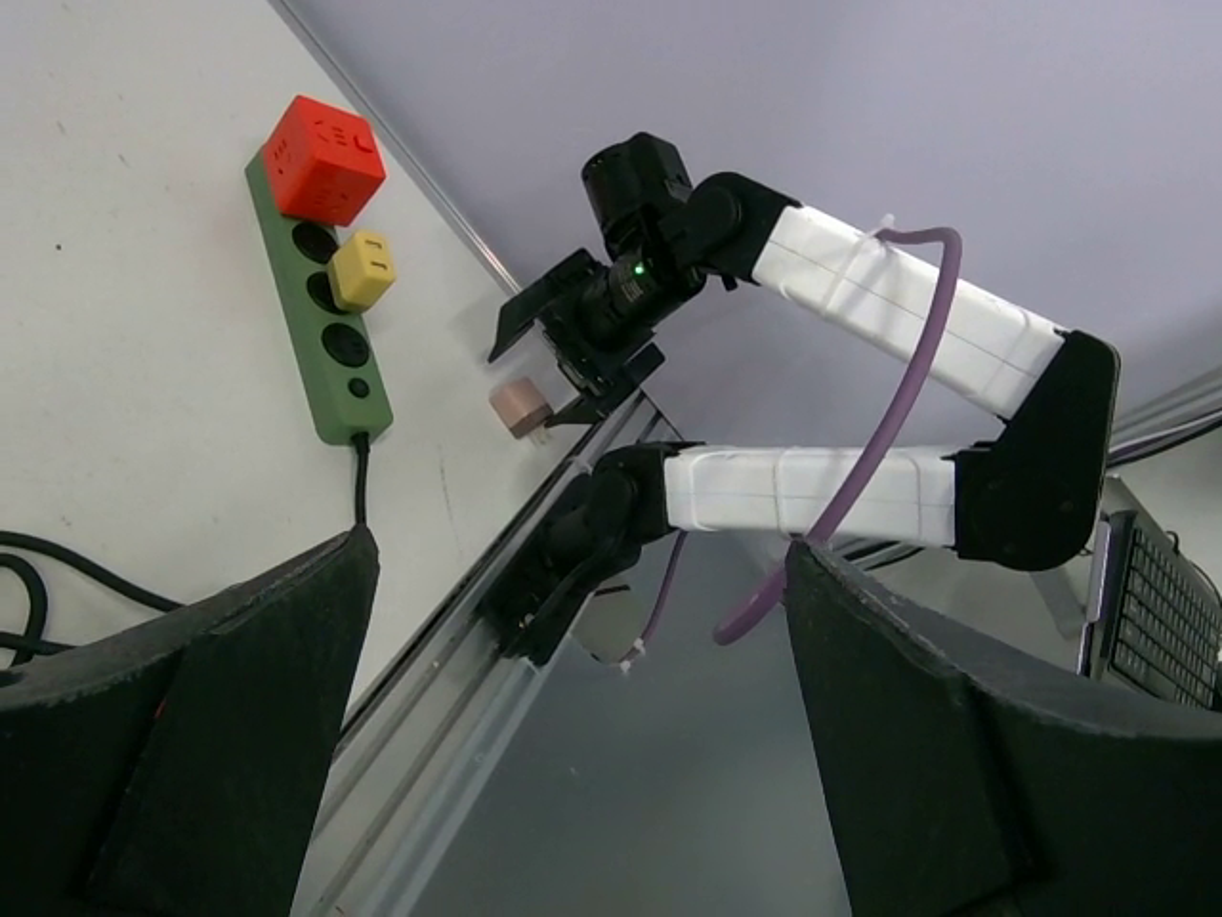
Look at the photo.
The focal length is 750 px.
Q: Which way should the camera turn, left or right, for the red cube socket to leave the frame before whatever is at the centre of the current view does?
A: right
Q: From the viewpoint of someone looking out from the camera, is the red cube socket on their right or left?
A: left
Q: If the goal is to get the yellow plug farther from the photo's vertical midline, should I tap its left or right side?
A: right
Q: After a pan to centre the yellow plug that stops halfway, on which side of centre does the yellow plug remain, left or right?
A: left
